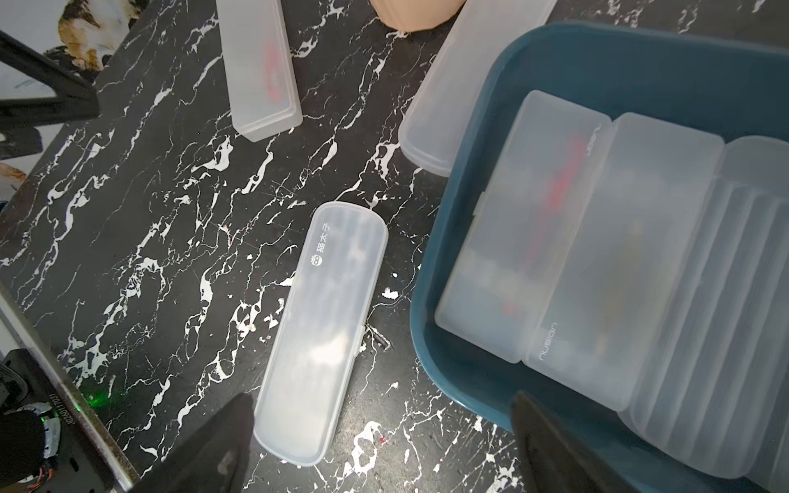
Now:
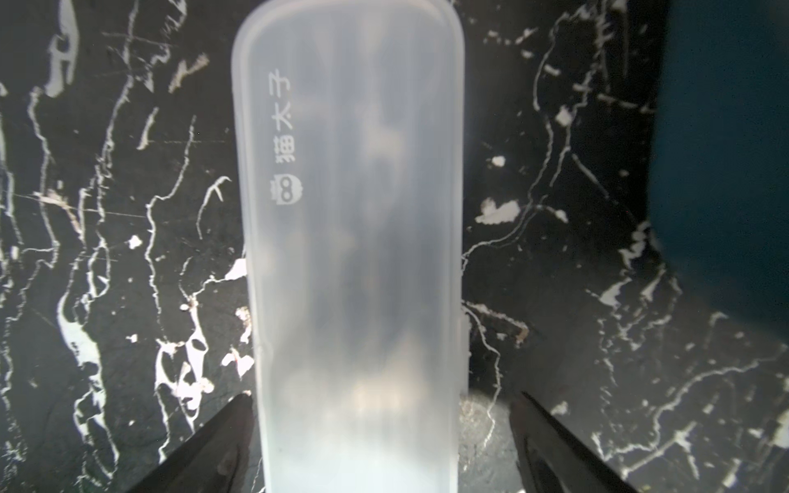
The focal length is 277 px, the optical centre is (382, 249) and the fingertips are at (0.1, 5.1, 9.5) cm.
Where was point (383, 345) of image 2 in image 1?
[332, 334]
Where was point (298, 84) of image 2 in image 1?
[333, 228]
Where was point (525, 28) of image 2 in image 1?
[414, 233]
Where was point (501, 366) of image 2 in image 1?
[375, 357]
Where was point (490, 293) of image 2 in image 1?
[379, 324]
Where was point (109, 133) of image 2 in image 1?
[258, 214]
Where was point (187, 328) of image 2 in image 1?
[255, 299]
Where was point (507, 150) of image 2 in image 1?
[398, 272]
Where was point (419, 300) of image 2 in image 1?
[351, 319]
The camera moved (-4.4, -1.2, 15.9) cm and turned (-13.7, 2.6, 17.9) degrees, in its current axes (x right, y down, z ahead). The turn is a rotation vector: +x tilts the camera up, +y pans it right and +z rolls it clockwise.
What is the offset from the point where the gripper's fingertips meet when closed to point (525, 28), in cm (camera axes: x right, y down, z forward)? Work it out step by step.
In image 1: (414, 233)
Lens distortion: small
Corrected for the turn = (414, 233) rotated by (13.7, -2.6, -17.9) degrees = (385, 158)
Disparity in x = 385 - 525 = -140 px
Pixels from centre = 385 - 382 = 3 px
Depth = (focal length * move right - pixels from centre * move ahead) / disparity = (277 * (-4.4) - 3 * 15.9) / (-140) = (-1218.8 - 47.7) / (-140) = -1266.5 / (-140) = 9.0 cm
Right of the camera ≈ 4.7 cm
Down from the camera ≈ -6.7 cm
Offset = (right, down, depth) - fingertips = (4.7, -6.7, 9.0) - (0.1, 5.1, 9.5) = (4.6, -11.8, -0.5) cm
Is that point where the fingertips would close? no
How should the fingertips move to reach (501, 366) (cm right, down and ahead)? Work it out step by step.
In image 1: (375, 357)
Lens distortion: small
Corrected for the turn = (375, 357) rotated by (13.7, -2.6, -17.9) degrees = (385, 286)
Disparity in x = 385 - 501 = -116 px
Pixels from centre = 385 - 382 = 3 px
Depth = (focal length * move right - pixels from centre * move ahead) / disparity = (277 * (-4.4) - 3 * 15.9) / (-116) = (-1218.8 - 47.7) / (-116) = -1266.5 / (-116) = 10.9 cm
Right of the camera ≈ 4.7 cm
Down from the camera ≈ 4.3 cm
Offset = (right, down, depth) - fingertips = (4.7, 4.3, 10.9) - (0.1, 5.1, 9.5) = (4.6, -0.8, 1.4) cm
Is that point where the fingertips would close? no
